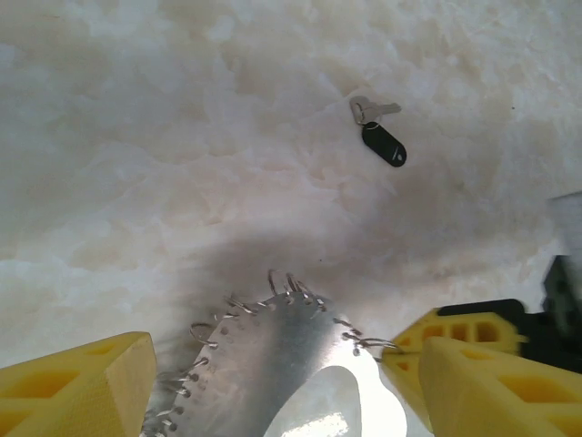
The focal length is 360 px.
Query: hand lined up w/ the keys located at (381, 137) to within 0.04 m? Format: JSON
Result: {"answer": false}
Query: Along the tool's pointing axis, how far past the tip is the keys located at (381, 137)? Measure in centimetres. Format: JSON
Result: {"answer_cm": 23}
